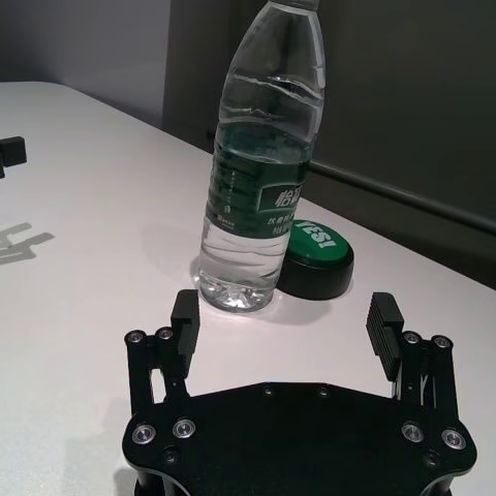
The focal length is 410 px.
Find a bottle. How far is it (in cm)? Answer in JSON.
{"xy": [272, 102], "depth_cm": 22.8}
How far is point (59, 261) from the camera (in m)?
0.320
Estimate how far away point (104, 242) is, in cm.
35.5
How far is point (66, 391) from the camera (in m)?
0.228
